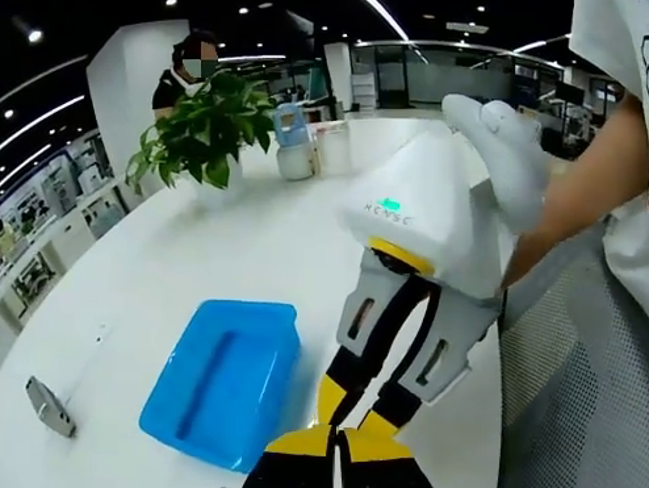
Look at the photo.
The estimated depth of point (x=163, y=150) from the camera is 21.7 inches.
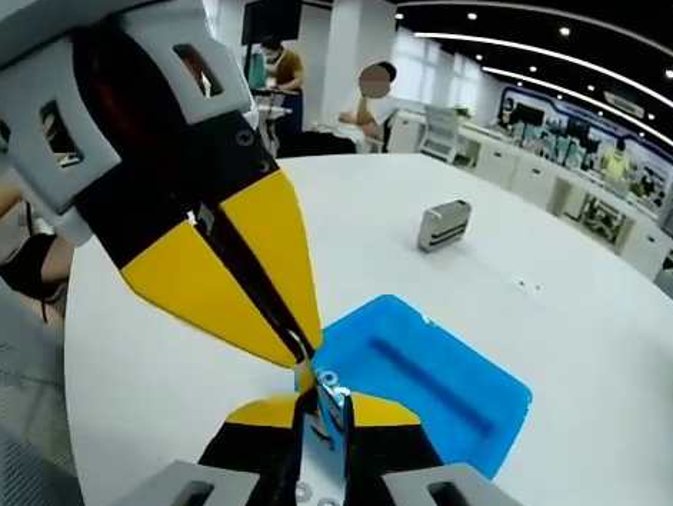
The estimated depth of point (x=330, y=92) from the camera is 138.4 inches.
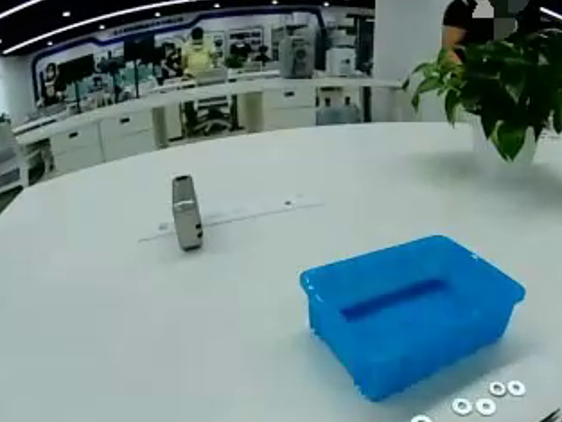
The estimated depth of point (x=105, y=108) from the camera is 106.7 inches.
